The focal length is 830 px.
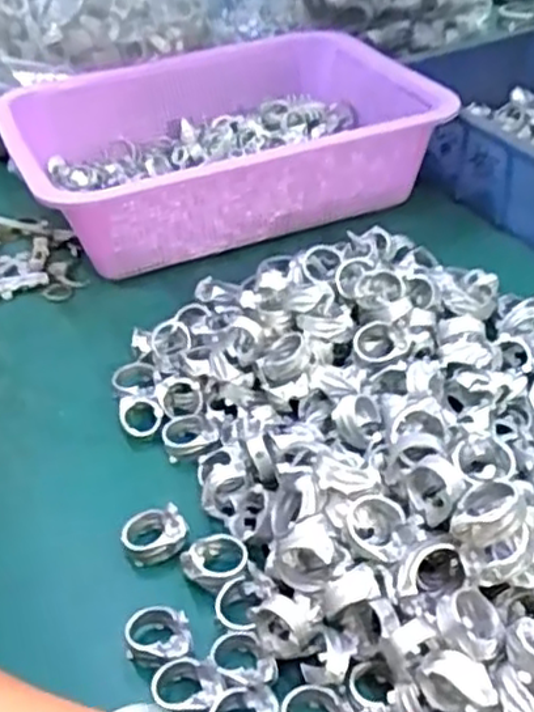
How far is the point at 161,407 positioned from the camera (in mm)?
446

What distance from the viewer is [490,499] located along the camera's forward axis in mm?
318

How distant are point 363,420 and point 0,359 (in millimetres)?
245

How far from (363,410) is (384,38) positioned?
1.601 feet

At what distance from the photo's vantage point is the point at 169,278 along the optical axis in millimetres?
578

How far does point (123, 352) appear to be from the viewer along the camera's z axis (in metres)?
0.495

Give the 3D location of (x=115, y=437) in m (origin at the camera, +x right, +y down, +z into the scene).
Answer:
(-0.082, 0.044, 0.443)

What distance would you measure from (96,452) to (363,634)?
0.180 metres

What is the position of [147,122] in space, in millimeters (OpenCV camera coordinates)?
(-99, -192, 689)

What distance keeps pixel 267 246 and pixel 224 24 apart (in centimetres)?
38.0

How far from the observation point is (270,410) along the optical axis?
16.44 inches

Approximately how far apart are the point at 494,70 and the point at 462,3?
8.4cm

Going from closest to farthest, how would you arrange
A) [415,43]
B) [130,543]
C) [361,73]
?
[130,543] < [361,73] < [415,43]

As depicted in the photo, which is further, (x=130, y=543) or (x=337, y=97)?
(x=337, y=97)

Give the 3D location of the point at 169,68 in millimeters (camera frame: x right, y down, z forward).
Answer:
(-79, -233, 681)

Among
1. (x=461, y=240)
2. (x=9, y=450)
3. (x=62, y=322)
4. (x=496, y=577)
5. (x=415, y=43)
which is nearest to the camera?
(x=496, y=577)

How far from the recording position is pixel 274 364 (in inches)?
16.87

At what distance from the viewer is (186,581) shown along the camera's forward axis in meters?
0.363

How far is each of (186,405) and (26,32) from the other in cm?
41.3

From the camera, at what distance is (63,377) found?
49.1cm

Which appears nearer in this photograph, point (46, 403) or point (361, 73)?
point (46, 403)

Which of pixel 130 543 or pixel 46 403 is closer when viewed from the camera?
pixel 130 543

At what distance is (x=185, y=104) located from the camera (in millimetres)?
704
